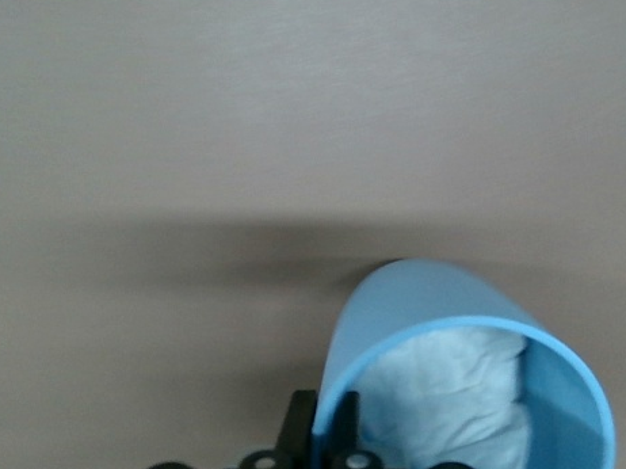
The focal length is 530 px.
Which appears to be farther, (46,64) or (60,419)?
(60,419)

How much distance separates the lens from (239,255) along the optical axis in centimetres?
23.3

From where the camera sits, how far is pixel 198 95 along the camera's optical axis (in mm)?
221

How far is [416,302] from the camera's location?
0.512 ft

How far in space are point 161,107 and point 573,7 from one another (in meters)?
0.18

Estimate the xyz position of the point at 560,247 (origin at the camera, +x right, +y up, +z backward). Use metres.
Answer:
(0.111, -0.006, -0.226)

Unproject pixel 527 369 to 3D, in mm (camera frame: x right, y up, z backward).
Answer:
(79, -50, -188)

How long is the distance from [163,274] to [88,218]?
1.54 inches

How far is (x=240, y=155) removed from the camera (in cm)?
22.5

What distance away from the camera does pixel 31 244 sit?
236mm

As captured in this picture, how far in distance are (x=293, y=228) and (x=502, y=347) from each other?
9.9cm

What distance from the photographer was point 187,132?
0.22 m

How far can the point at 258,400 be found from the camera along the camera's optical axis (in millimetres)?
245

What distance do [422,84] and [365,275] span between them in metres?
0.09

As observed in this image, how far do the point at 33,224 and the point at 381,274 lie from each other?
0.15 metres

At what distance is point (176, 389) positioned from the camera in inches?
9.66

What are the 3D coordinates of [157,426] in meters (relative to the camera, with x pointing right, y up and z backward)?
(-0.071, -0.088, -0.249)

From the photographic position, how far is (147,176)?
22.8 centimetres

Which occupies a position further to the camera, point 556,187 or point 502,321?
point 556,187

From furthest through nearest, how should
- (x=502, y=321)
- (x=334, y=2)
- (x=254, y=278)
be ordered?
(x=254, y=278), (x=334, y=2), (x=502, y=321)

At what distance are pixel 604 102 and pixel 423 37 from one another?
0.08 metres

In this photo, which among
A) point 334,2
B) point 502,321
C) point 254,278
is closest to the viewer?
point 502,321
